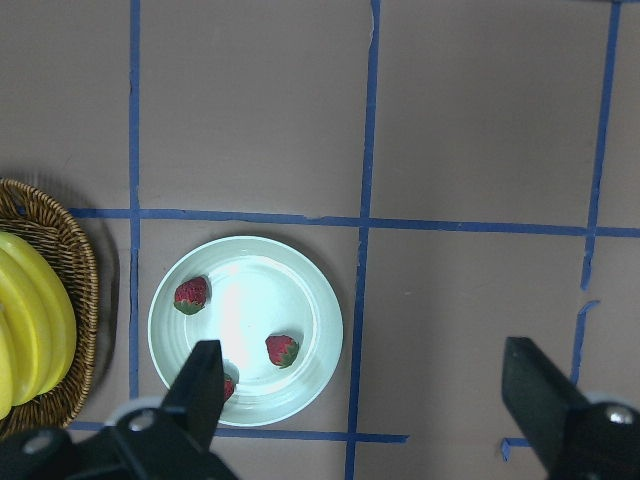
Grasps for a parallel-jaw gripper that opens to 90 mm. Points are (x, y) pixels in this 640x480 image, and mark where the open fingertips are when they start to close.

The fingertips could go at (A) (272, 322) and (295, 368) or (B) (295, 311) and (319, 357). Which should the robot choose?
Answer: A

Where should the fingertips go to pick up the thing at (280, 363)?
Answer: [[255, 338], [308, 350]]

